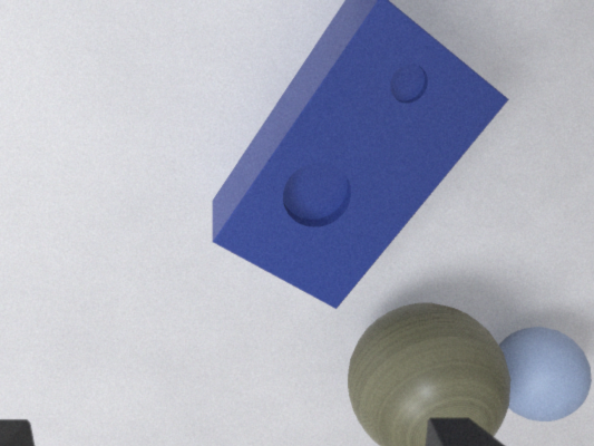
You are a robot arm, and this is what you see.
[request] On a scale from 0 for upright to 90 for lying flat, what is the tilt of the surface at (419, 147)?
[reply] Approx. 90 degrees.
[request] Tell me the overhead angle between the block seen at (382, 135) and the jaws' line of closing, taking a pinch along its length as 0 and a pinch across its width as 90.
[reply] Approx. 55 degrees.
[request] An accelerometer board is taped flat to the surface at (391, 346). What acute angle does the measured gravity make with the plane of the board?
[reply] Approx. 13 degrees.
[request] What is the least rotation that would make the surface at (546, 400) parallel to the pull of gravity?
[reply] Approx. 69 degrees.
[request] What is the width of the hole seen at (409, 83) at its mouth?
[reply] Approx. 12 mm.
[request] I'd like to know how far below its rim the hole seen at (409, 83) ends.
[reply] Approx. 3 mm.
